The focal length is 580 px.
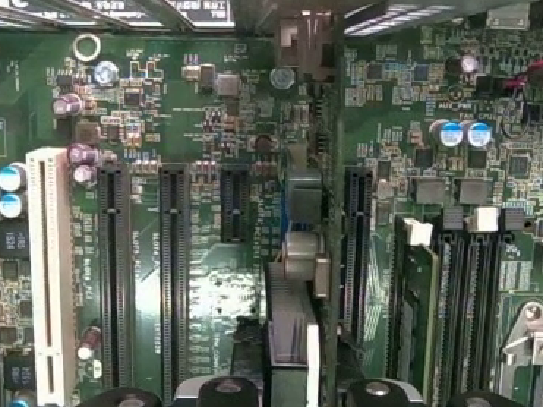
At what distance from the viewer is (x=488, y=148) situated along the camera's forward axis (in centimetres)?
19.9

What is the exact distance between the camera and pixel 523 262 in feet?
0.686

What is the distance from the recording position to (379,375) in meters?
0.212

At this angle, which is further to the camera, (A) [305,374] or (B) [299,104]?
(B) [299,104]

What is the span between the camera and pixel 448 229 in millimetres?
186

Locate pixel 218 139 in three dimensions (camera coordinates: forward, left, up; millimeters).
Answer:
(195, 18, 22)

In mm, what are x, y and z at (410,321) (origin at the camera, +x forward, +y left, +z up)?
(197, -47, -39)

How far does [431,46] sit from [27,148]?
0.141 m

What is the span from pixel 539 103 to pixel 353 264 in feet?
0.274

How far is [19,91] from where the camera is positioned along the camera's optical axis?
7.45 inches

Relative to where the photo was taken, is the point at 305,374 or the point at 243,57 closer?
the point at 305,374

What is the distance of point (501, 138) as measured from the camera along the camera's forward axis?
7.83 inches

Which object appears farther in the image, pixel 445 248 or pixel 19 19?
pixel 445 248

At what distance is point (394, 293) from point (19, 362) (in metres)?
0.135

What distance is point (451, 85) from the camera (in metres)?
0.194

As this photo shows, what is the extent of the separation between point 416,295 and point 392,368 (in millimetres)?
35

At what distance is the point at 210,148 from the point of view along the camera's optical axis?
0.643 ft

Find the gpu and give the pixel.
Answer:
[293,355]
